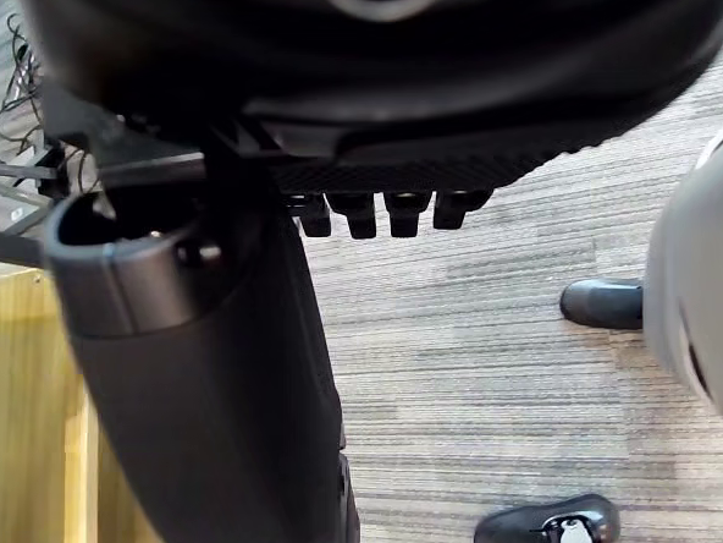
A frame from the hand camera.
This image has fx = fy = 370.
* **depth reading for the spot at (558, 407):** 0.50 meters
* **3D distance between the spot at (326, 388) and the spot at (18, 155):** 1.22 meters
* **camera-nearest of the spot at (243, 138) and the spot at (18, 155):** The spot at (243, 138)
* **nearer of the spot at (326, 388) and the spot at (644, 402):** The spot at (326, 388)
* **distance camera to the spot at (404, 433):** 0.56 meters
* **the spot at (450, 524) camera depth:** 0.52 meters
